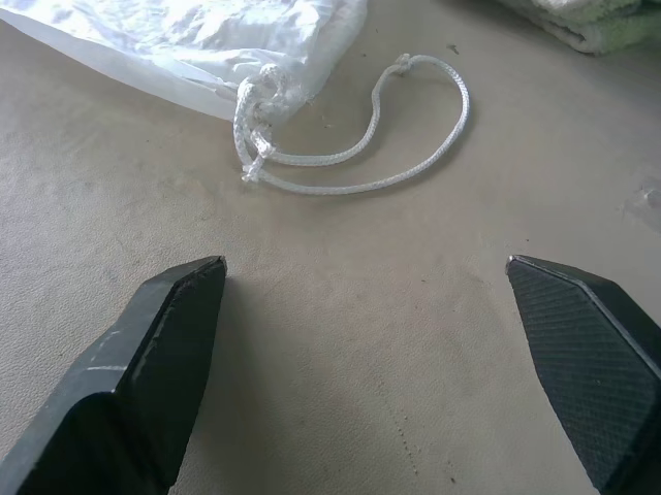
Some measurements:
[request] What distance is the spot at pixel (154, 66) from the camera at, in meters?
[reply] About 0.115m
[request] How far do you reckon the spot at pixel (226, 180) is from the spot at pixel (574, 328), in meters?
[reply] About 0.094m
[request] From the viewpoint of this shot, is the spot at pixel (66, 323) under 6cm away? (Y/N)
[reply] N
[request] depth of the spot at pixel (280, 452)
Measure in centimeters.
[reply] About 8.4cm
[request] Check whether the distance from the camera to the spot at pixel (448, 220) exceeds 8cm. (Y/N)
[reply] Y
